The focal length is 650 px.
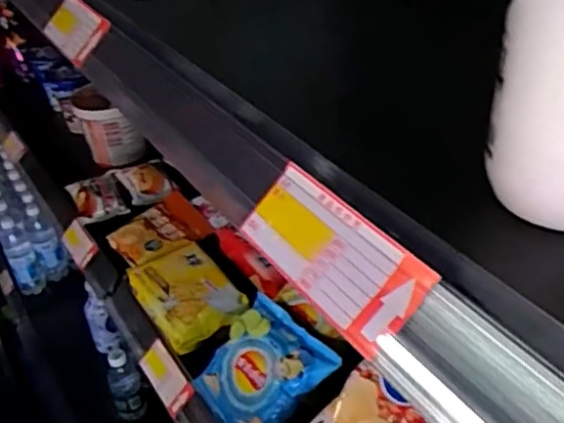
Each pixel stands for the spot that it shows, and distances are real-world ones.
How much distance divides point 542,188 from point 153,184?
2.479ft

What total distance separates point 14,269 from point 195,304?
102.1cm

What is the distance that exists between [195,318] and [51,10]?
341mm

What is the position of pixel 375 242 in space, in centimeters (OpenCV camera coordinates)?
(3.5, 1.2, 24.4)

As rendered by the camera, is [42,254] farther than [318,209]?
Yes

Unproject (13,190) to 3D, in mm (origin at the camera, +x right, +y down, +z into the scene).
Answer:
(-672, -54, 1614)

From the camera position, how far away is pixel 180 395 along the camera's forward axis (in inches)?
26.94

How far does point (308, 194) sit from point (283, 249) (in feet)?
0.08

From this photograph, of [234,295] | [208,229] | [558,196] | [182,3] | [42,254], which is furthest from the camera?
[42,254]

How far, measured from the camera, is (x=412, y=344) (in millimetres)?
229

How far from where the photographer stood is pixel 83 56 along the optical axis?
0.45m

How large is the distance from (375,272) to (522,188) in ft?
0.20

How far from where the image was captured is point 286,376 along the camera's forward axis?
602 millimetres

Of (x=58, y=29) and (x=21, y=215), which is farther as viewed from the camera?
(x=21, y=215)

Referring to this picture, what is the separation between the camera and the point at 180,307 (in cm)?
70.3

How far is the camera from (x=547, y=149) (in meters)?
0.21

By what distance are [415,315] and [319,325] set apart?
43.9 centimetres

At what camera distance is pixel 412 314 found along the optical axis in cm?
22.5

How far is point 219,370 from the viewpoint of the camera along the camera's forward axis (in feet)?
2.13

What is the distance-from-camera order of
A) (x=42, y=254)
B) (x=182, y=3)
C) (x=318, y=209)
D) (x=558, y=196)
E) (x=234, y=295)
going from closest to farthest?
(x=558, y=196) → (x=318, y=209) → (x=182, y=3) → (x=234, y=295) → (x=42, y=254)

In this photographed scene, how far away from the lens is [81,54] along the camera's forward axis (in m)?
0.45

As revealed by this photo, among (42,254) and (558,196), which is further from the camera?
(42,254)

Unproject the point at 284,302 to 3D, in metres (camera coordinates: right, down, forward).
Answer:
(0.003, 0.098, 0.697)
